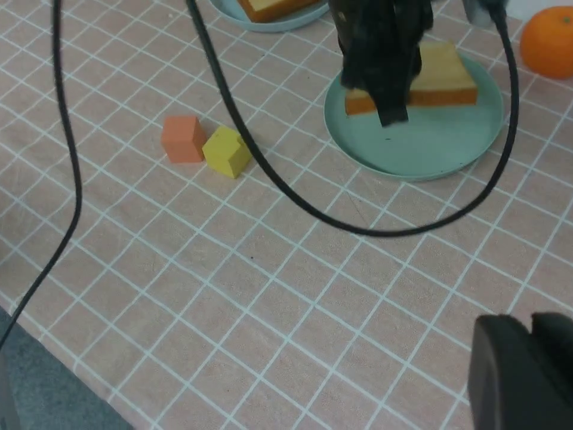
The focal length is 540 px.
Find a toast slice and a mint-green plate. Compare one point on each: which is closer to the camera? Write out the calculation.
Toast slice: at (443, 87), depth ≈ 50.5 cm
Mint-green plate: at (419, 150), depth ≈ 56.6 cm
Comparison: 50.5 < 56.6
Closer: toast slice
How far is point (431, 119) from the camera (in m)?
0.585
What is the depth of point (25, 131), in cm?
63.8
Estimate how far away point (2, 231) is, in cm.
56.9
